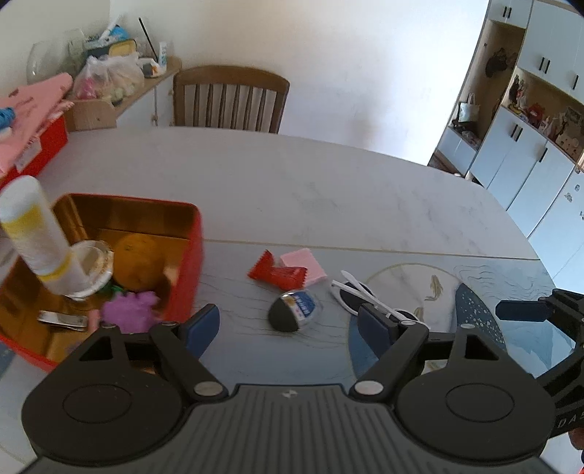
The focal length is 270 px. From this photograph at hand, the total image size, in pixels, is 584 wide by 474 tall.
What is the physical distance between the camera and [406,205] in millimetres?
444

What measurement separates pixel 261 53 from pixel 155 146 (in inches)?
29.21

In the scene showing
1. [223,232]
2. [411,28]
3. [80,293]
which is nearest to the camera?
[80,293]

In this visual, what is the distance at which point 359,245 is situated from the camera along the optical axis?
350 mm

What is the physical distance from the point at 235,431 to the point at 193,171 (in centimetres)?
40.8

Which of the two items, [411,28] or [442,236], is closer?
[442,236]

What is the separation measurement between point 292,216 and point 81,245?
265 mm

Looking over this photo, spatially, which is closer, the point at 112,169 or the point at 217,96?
the point at 112,169

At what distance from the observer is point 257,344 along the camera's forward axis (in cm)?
23.5

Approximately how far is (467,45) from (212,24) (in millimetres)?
1137

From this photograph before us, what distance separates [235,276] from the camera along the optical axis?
284mm

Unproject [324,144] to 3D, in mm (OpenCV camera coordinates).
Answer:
(74, -206, 540)

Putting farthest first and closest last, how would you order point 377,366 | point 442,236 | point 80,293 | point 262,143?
point 262,143
point 442,236
point 80,293
point 377,366

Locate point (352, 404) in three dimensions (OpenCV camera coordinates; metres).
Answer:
(0.014, 0.036, 0.052)

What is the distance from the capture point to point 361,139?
1.214m

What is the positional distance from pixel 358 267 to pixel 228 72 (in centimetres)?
93.6

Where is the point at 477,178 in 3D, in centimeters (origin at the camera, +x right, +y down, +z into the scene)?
(183.4, -63.4, 214.5)

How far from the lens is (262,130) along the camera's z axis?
1.060 m

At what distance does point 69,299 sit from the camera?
0.673ft

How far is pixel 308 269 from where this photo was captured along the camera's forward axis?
0.990ft

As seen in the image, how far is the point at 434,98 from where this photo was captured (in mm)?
1052

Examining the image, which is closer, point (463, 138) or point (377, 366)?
point (377, 366)

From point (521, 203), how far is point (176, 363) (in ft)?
8.246
